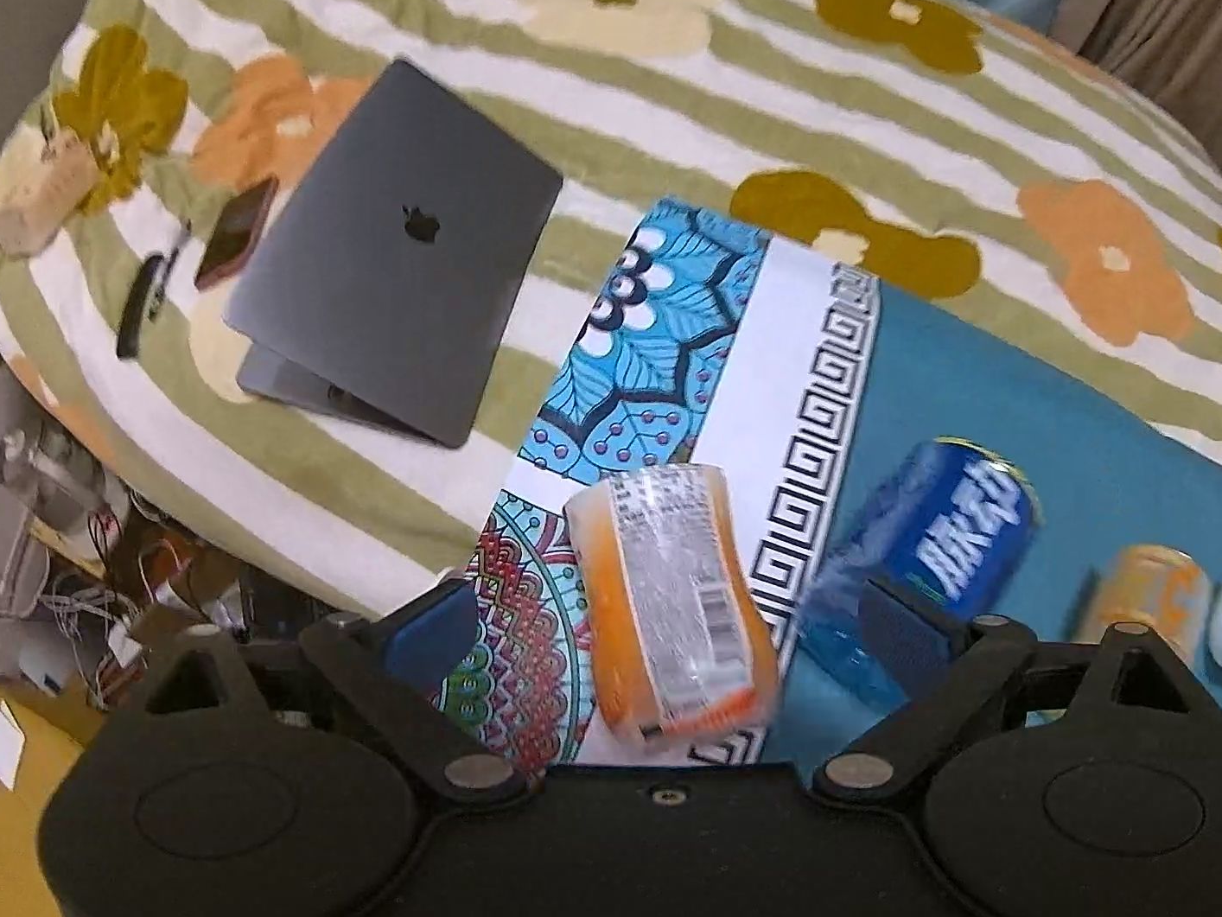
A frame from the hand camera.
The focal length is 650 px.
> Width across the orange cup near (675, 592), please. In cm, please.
Approximately 5.0 centimeters.
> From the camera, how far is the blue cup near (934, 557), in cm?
It's roughly 19.5 centimeters from the lens.
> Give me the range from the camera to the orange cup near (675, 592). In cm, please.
Around 18.5 centimeters.
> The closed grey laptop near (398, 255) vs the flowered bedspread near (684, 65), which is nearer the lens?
Looks like the closed grey laptop.
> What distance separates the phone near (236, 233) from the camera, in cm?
It's 49.1 centimeters away.
